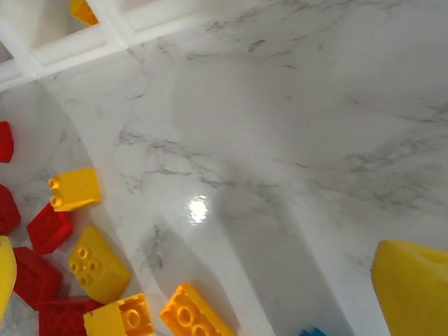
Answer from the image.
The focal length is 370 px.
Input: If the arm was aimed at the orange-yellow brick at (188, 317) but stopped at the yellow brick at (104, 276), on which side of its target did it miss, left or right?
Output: left
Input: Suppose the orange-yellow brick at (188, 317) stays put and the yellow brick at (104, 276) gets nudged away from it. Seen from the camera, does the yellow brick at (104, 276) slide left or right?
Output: left
